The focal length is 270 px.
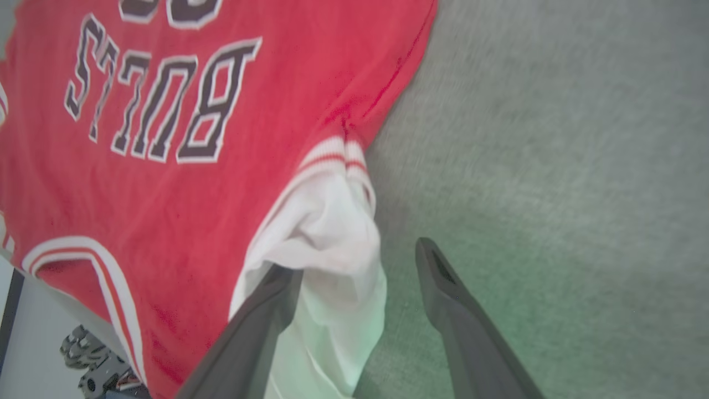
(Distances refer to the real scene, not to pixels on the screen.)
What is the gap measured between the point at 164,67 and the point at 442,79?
0.162 meters

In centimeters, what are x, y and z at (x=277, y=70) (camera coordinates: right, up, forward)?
(-3.9, 6.4, 13.9)

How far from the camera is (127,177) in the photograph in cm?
17.1

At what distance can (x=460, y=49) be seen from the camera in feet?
0.409

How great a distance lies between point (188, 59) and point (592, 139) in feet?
0.686

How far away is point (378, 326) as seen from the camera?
0.116 m

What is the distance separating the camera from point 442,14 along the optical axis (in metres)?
0.128

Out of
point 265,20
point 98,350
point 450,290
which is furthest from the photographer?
point 98,350

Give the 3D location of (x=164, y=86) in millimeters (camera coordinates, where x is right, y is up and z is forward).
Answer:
(-115, 67, 162)

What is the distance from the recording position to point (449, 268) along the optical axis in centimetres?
9.0

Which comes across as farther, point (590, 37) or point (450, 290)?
point (590, 37)

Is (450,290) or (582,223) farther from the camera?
(582,223)

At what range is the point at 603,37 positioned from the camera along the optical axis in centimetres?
11.1

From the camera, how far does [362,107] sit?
0.403 ft

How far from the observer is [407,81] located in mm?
125

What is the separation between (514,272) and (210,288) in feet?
0.494

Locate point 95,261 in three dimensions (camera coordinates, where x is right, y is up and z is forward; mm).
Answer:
(-163, -41, 166)

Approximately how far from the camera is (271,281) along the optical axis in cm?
8.2

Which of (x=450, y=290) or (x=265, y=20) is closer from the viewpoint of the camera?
(x=450, y=290)

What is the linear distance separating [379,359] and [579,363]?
3.27 inches

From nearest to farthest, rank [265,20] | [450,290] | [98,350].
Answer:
[450,290] → [265,20] → [98,350]

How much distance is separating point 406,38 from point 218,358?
13.6cm

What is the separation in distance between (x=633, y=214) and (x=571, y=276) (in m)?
0.034
